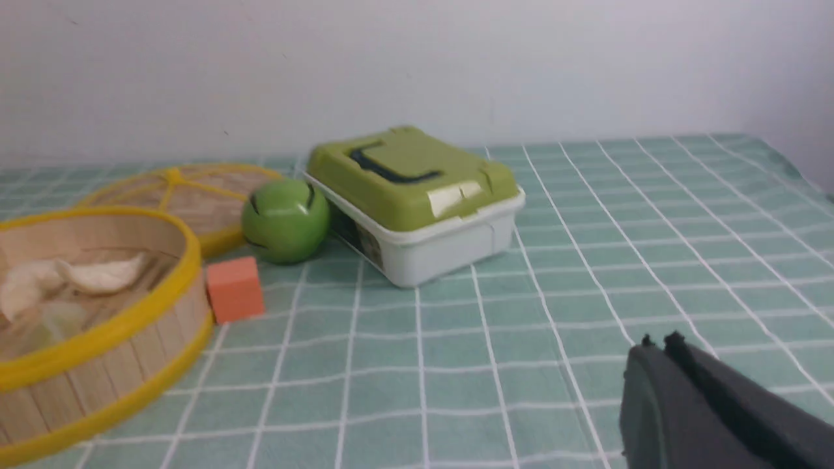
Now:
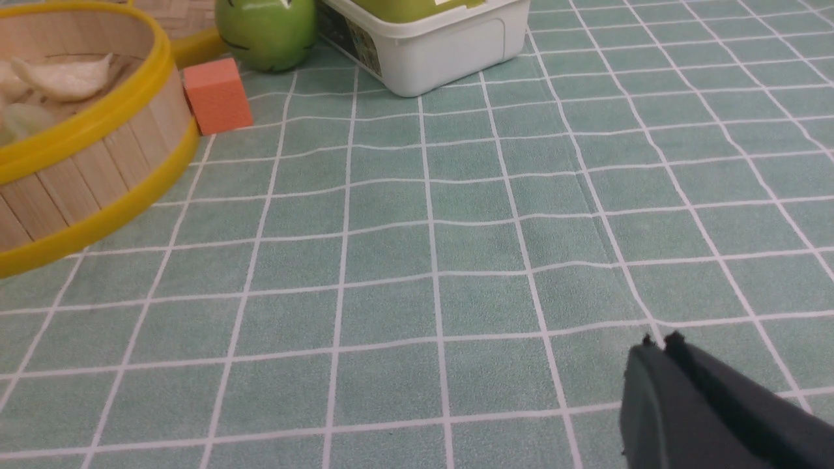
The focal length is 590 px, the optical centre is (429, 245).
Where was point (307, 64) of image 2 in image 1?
[318, 256]
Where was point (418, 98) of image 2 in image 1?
[416, 289]
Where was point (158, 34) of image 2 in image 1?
[190, 240]
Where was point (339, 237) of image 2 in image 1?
[336, 426]
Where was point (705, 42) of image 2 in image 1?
[672, 241]
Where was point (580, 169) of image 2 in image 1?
[561, 359]
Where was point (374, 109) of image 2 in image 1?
[376, 299]
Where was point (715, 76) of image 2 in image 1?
[681, 272]
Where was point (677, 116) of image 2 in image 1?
[649, 310]
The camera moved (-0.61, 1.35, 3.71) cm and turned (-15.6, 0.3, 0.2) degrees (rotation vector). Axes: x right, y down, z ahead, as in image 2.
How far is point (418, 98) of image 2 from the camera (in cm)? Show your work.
Match in image 1: (416, 289)
Lens distortion: small
With the camera's turn undone = (416, 289) rotated by (15.6, -0.3, -0.2) degrees = (413, 127)
Parallax in y = 127 − 98 = 29 px
Pixels from centre = 127 − 245 = -118 px
Depth = (focal length × move down − pixels from centre × move ahead) ÷ parallax = (590 × 1.35 − (-118) × 3.71) ÷ 29 = (796.5 − (-437.78)) ÷ 29 = 1234.28 ÷ 29 = 42.6 cm
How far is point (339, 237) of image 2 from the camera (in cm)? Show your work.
Match in image 1: (336, 426)
Lens distortion: small
With the camera's turn undone = (336, 426) rotated by (15.6, -0.3, -0.2) degrees = (337, 260)
Parallax in y = 260 − 237 = 23 px
Pixels from centre = 260 − 245 = 15 px
Depth = (focal length × move down − pixels from centre × move ahead) ÷ parallax = (590 × 1.35 − 15 × 3.71) ÷ 23 = (796.5 − 55.65) ÷ 23 = 740.85 ÷ 23 = 32.2 cm
